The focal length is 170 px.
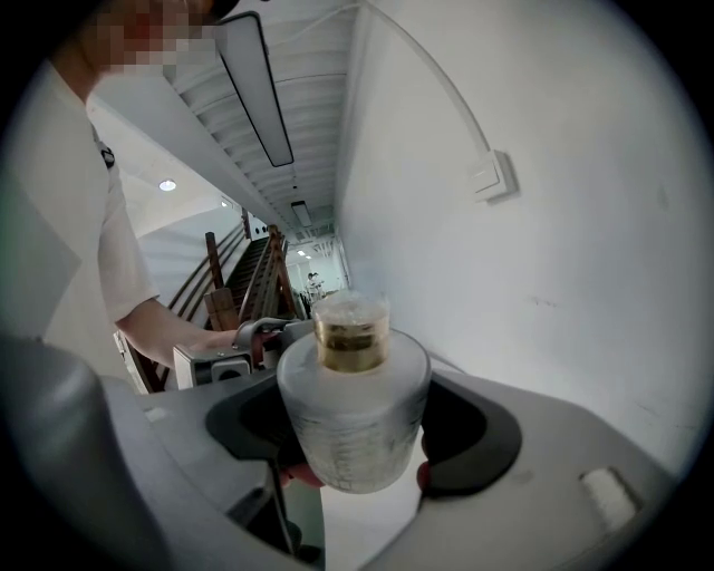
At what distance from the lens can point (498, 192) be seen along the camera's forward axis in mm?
243

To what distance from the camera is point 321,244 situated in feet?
15.918

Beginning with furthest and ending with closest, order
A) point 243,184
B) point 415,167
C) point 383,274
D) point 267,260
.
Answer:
point 267,260, point 243,184, point 383,274, point 415,167

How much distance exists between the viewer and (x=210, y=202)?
14.135ft

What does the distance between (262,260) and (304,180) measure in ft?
4.235

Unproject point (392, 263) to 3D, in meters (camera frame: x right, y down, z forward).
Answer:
(0.218, -0.120, 1.023)

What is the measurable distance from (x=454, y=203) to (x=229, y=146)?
193.1cm

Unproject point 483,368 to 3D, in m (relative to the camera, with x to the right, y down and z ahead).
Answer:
(0.393, 0.265, 0.417)

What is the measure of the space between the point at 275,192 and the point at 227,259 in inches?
87.11

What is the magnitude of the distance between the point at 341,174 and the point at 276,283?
2.095 m

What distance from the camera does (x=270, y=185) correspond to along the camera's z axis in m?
2.024

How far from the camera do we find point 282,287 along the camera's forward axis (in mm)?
3006

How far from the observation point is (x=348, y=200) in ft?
5.931

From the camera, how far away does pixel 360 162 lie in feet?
3.472

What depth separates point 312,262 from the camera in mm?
4922

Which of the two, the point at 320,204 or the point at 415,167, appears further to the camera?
the point at 320,204

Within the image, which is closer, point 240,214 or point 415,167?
point 415,167

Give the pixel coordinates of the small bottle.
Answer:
(353, 413)
